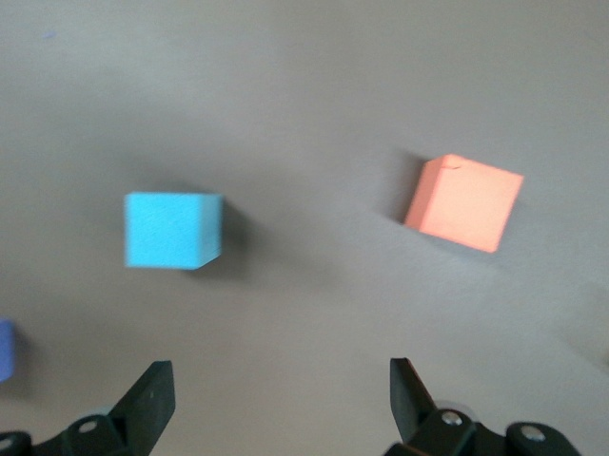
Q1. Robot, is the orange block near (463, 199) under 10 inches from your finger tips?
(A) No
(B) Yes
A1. (B) Yes

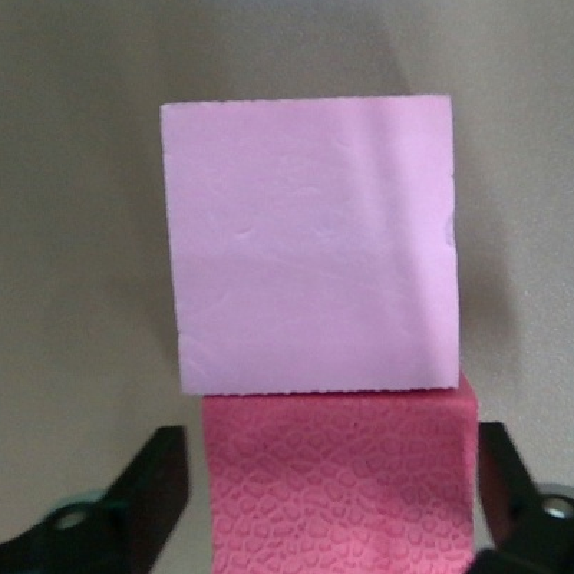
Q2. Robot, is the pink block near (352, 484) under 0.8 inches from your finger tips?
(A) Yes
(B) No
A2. (B) No

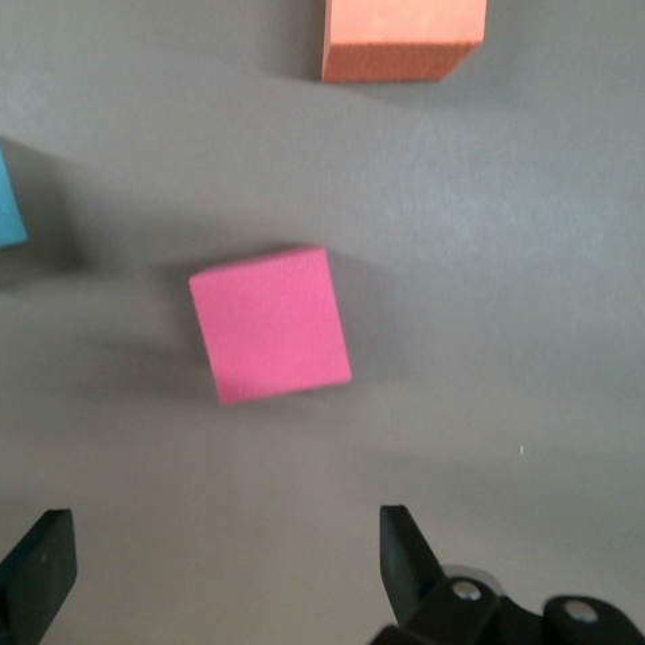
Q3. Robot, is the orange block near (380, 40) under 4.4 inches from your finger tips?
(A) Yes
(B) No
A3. (B) No

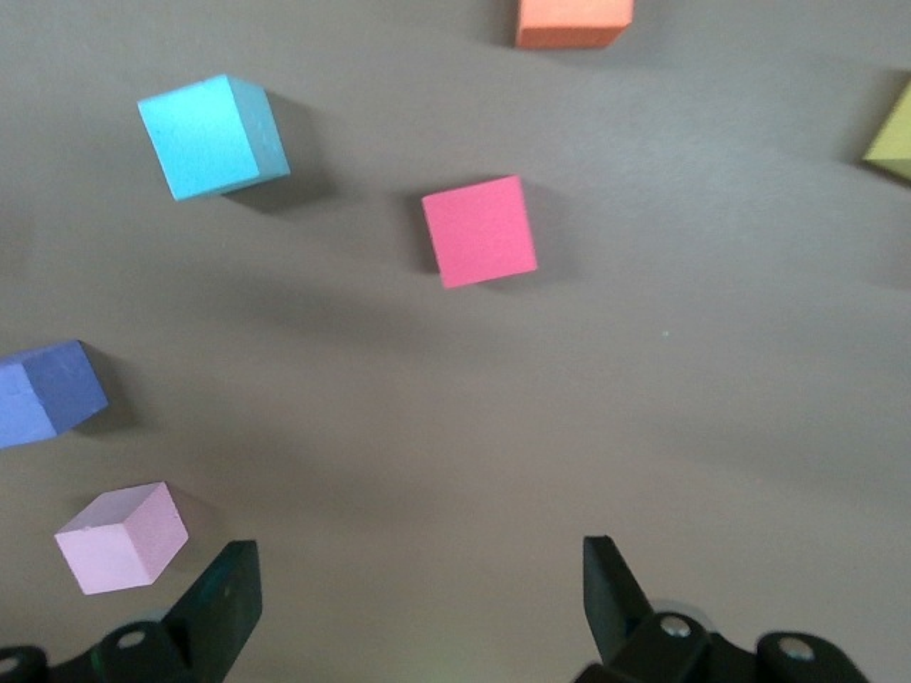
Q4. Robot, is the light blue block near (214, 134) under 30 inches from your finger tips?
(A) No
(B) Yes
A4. (B) Yes

